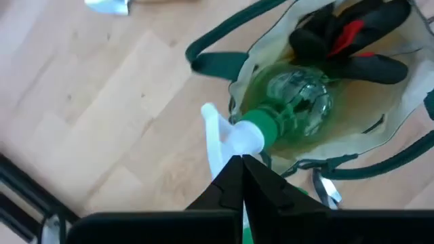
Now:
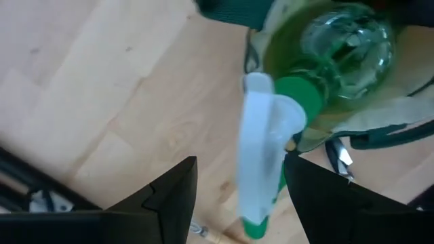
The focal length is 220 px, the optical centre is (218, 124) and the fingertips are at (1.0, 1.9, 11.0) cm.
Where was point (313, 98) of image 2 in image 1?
[270, 126]
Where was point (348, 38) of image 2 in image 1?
[299, 90]
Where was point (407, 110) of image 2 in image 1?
[360, 143]
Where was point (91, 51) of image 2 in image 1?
[113, 97]
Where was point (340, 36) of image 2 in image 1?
[294, 89]
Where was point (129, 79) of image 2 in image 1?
[141, 120]
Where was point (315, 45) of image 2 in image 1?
[276, 94]
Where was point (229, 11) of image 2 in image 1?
[213, 69]
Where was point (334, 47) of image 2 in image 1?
[290, 95]
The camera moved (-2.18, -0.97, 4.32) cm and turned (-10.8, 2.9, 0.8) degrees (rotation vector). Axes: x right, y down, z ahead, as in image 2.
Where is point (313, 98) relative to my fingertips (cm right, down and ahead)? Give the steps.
Same point in image 1: (270, 126)
Lens distortion: small
With the camera's turn undone = (270, 126) rotated by (10.8, -2.9, -0.8) degrees = (259, 84)
Parallax in x = 259 - 313 = -54 px
Pixels from centre = 259 - 218 = 41 px
Depth = (focal length × move right - pixels from centre × move ahead) / parallax = (220 × (-2.18) - 41 × 4.32) / (-54) = (-479.6 - 177.12) / (-54) = -656.72 / (-54) = 12.2 cm
Right of the camera = (x - centre x) × depth / focal length = (313 - 218) × 12.2 / 220 = 5.3 cm
Down from the camera = (y - centre y) × depth / focal length = (98 - 124) × 12.2 / 220 = -1.4 cm
From the fingertips = (right, down, depth) - fingertips = (5.3, -1.4, 12.2) - (1.0, 1.9, 11.0) = (4.3, -3.3, 1.2) cm
Between the fingers? no
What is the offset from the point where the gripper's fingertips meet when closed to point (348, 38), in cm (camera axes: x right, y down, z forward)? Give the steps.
Same point in image 1: (299, 90)
Lens distortion: small
With the camera's turn undone = (299, 90) rotated by (10.8, -2.9, -0.8) degrees = (289, 46)
Parallax in x = 289 - 348 = -59 px
Pixels from centre = 289 - 218 = 71 px
Depth = (focal length × move right - pixels from centre × move ahead) / parallax = (220 × (-2.18) - 71 × 4.32) / (-59) = (-479.6 - 306.72) / (-59) = -786.32 / (-59) = 13.3 cm
Right of the camera = (x - centre x) × depth / focal length = (348 - 218) × 13.3 / 220 = 7.9 cm
Down from the camera = (y - centre y) × depth / focal length = (38 - 124) × 13.3 / 220 = -5.2 cm
From the fingertips = (right, down, depth) - fingertips = (7.9, -5.2, 13.3) - (1.0, 1.9, 11.0) = (6.9, -7.1, 2.3) cm
Between the fingers? no
